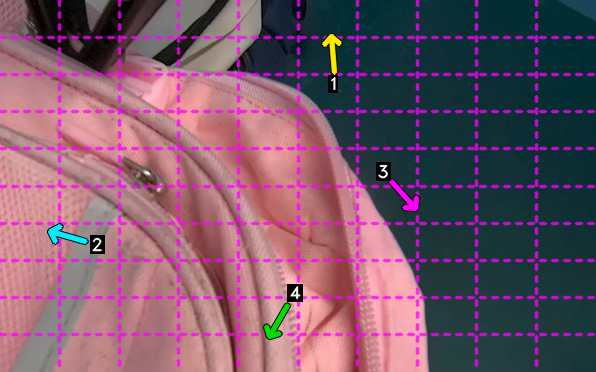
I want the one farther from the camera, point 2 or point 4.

point 2

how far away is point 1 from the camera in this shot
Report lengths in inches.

16.4 inches

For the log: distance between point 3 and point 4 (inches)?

9.7 inches

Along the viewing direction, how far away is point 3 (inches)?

12.1 inches

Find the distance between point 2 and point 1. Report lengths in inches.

14.1 inches

